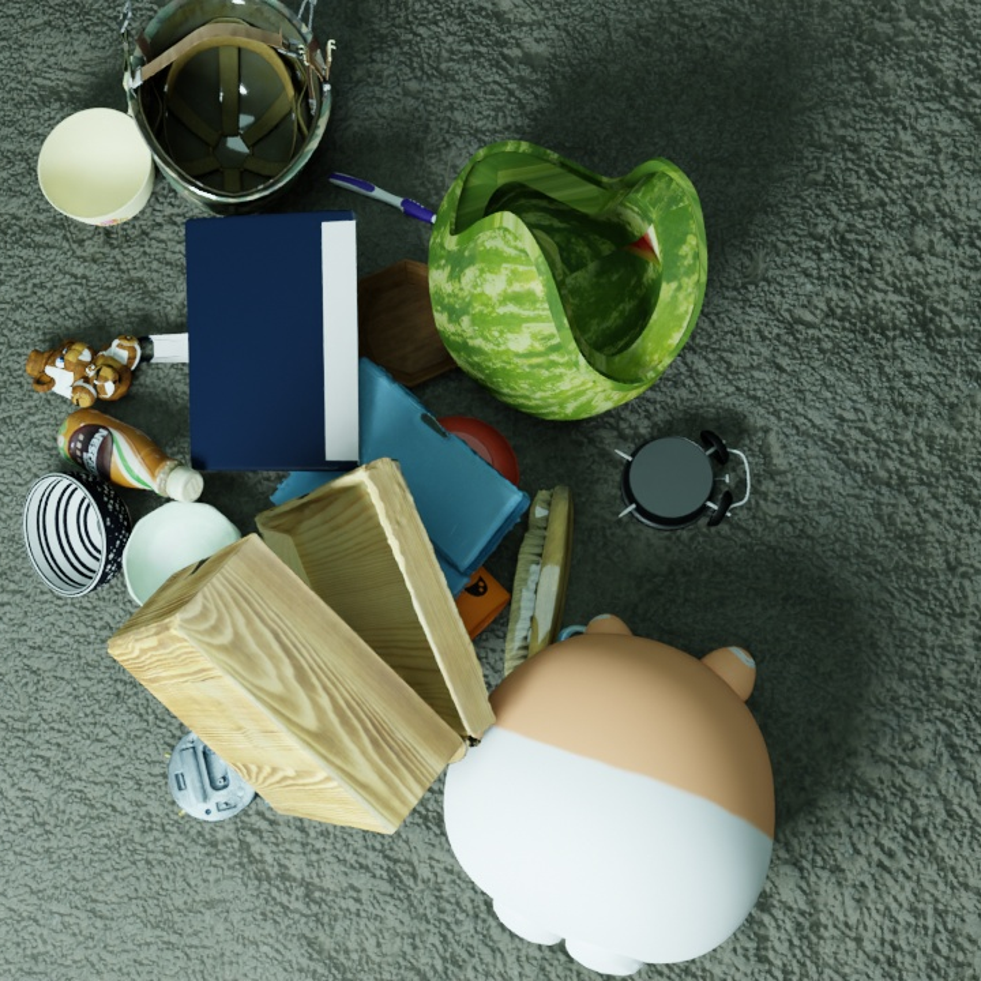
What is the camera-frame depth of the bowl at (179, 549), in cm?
120.6
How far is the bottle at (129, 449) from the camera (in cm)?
121.2
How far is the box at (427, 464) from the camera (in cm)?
114.1
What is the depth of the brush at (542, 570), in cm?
116.1
